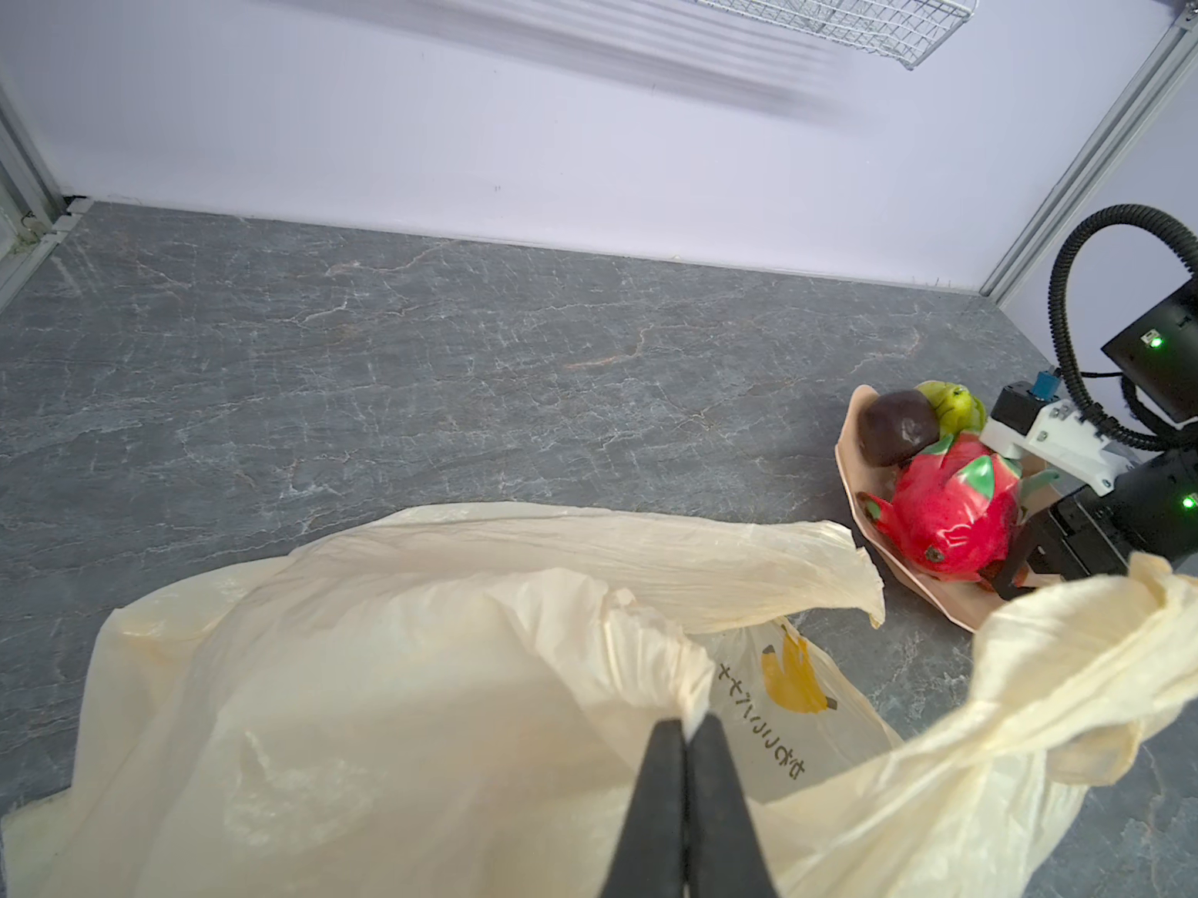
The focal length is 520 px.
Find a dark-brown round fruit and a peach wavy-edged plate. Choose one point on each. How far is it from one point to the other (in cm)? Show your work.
Dark-brown round fruit: at (899, 421), depth ≈ 44.5 cm
Peach wavy-edged plate: at (961, 598), depth ≈ 38.7 cm
Offset across the image ≈ 12.9 cm
Depth offset = 44.5 − 38.7 = 5.8 cm
Distance = √(offset across the image² + depth offset²) = √(12.9² + 5.8²) = 14.1 cm
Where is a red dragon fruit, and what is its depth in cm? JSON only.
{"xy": [945, 521], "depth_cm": 37.6}
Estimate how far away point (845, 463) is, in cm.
43.9
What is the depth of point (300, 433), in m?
0.378
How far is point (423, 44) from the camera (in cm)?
47.7
